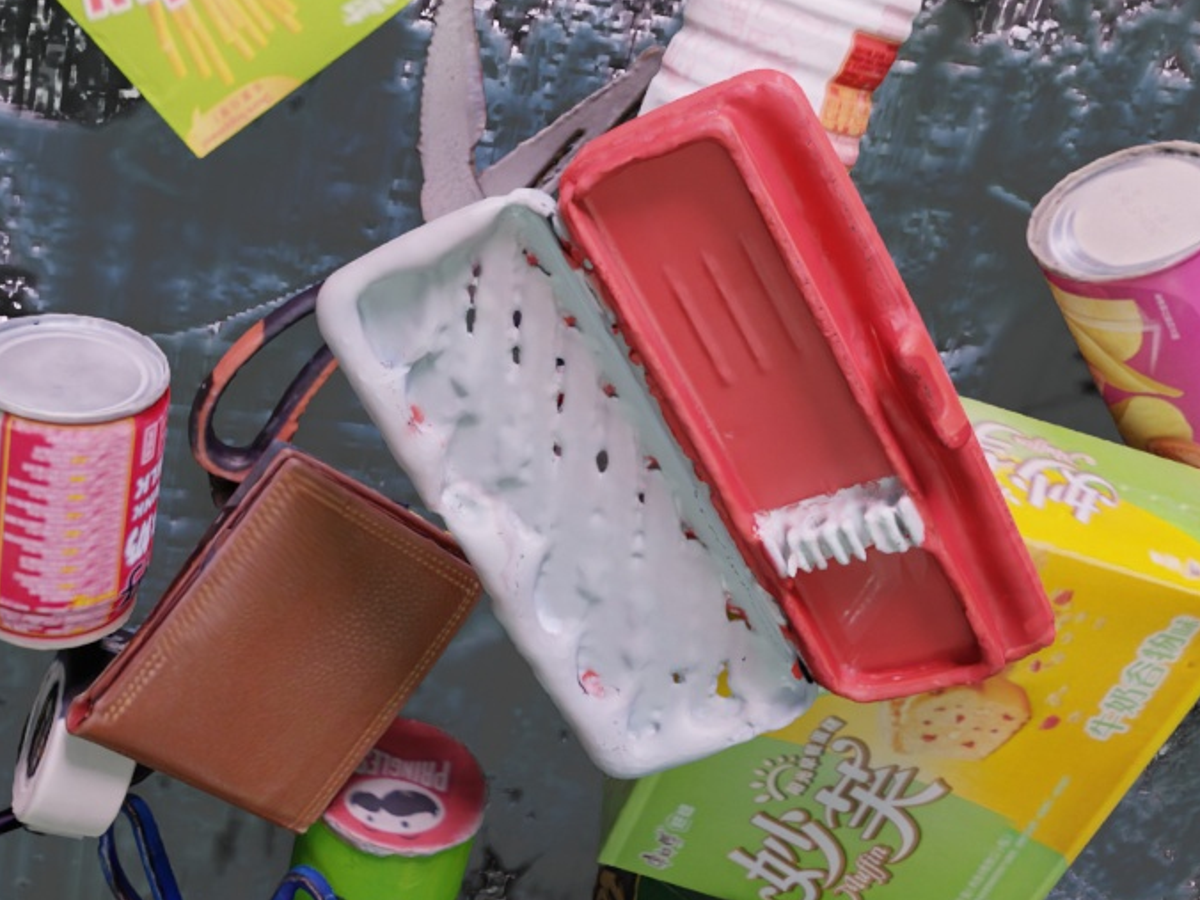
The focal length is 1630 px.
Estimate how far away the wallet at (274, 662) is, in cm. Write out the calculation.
Edges: (394, 503), (179, 782)
Real size ≈ 12.2 cm
Size in the image = √((394 − 179)² + (782 − 503)²) = 352 px
Distance = focal length × real size ÷ size in the image = 1630 × 12.2 ÷ 352 = 56.5 cm
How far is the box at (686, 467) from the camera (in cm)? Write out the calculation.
Edges: (597, 136), (882, 701)
Real size ≈ 18.8 cm
Size in the image = √((882 − 597)² + (701 − 136)²) = 633 px
Distance = focal length × real size ÷ size in the image = 1630 × 18.8 ÷ 633 = 48.4 cm
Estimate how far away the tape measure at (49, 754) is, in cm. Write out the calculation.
Edges: (99, 645), (57, 836)
Real size ≈ 7.1 cm
Size in the image = √((99 − 57)² + (836 − 645)²) = 196 px
Distance = focal length × real size ÷ size in the image = 1630 × 7.1 ÷ 196 = 59.0 cm
